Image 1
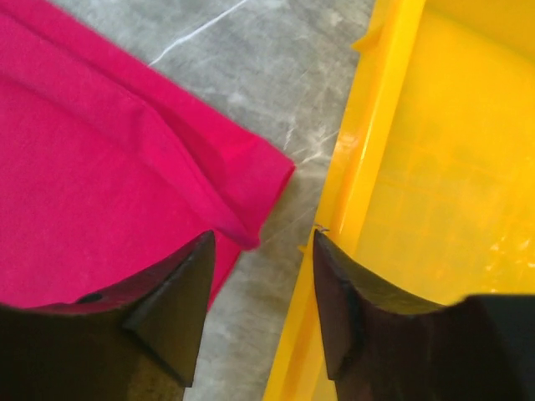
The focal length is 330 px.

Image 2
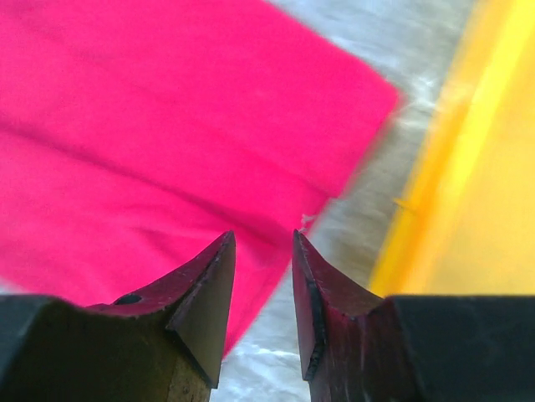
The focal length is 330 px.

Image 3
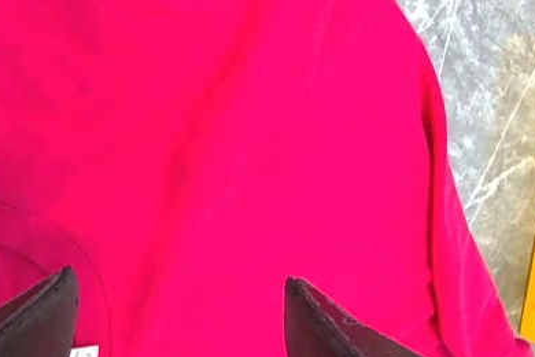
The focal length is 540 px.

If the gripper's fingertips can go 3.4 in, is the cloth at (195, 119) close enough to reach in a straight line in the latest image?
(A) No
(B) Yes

A

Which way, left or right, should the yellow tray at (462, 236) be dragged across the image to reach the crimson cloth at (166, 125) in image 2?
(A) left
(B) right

A

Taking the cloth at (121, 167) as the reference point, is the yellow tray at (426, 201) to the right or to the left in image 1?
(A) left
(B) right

B

